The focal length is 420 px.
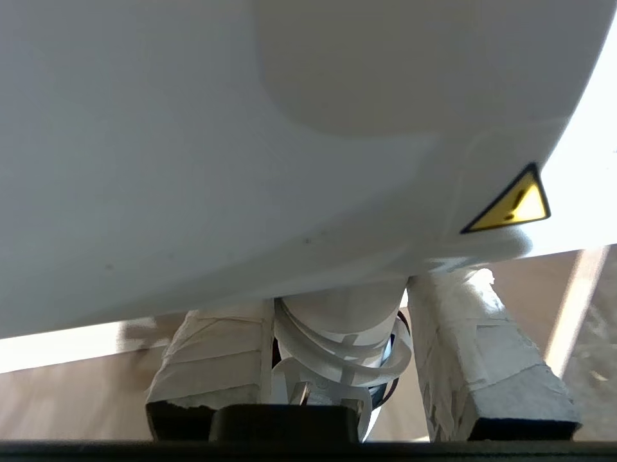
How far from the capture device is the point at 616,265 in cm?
28.9

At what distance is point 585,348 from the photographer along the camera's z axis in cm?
32.5

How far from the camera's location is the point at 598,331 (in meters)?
0.311

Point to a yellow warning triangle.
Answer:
(509, 205)

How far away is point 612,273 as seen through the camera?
292 millimetres

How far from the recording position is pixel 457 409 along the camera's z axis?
0.275 ft
